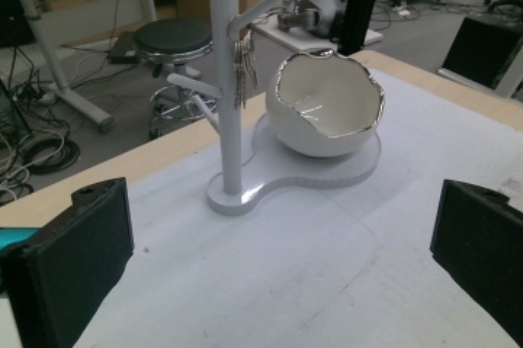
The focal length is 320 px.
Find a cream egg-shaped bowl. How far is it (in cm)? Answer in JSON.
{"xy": [326, 94], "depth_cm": 40.8}
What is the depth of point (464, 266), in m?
0.082
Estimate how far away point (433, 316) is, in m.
0.267
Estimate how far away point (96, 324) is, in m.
0.257
